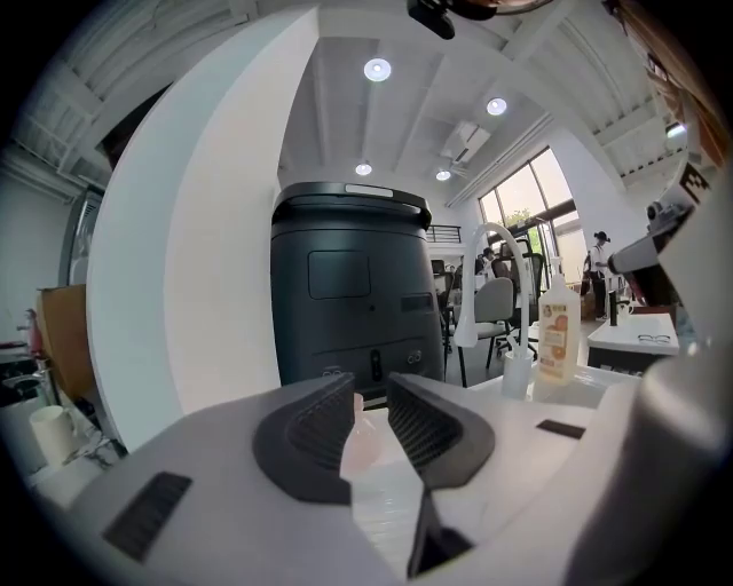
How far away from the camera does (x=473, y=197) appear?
5.356 m

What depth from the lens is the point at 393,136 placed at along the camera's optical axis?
3.846 m

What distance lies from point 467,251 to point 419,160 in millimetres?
6182

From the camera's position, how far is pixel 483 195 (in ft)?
16.772

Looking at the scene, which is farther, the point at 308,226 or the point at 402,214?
the point at 402,214

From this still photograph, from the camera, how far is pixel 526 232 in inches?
150.29

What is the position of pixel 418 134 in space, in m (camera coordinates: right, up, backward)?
(1.342, 4.377, -3.744)

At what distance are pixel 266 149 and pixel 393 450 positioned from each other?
0.603 metres

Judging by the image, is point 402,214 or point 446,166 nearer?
point 402,214

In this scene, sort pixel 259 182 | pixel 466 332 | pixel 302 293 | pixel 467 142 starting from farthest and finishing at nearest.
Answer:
pixel 467 142 > pixel 302 293 > pixel 259 182 > pixel 466 332

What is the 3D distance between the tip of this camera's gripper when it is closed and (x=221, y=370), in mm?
189

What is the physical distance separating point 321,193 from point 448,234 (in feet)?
20.788

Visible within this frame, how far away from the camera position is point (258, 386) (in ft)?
0.761

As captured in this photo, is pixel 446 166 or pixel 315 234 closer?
pixel 315 234

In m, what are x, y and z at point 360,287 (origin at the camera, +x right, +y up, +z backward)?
(-0.026, 0.009, -0.439)

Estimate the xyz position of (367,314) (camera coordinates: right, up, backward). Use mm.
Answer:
(-8, -58, -438)

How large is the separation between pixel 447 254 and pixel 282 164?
5.929m

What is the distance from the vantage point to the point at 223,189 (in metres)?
0.162

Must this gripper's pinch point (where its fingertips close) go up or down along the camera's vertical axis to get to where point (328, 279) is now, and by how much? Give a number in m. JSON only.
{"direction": "up", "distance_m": 0.082}

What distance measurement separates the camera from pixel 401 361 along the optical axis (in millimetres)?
458

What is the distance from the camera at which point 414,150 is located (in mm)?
4270

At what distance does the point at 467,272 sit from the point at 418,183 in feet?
21.344

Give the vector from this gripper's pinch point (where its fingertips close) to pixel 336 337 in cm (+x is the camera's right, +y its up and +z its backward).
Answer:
(-9.1, -5.8, -30.2)

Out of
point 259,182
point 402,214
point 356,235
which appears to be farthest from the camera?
point 402,214

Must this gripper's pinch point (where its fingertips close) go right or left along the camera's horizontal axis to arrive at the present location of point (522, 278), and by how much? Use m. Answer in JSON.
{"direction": "right", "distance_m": 0.291}

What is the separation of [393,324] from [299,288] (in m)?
0.259

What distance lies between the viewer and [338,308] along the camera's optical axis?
0.419 m
